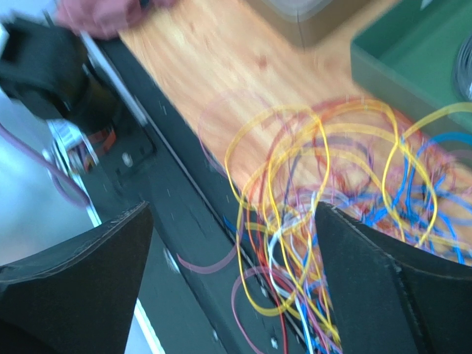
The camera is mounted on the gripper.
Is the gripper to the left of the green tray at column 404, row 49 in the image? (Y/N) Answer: Y
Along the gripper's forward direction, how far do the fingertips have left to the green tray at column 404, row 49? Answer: I'd say 222 millimeters.
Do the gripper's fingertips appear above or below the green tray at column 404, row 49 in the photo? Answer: In the photo, the gripper's fingertips are below the green tray at column 404, row 49.
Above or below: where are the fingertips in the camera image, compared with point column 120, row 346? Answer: In the camera image, the fingertips are above point column 120, row 346.
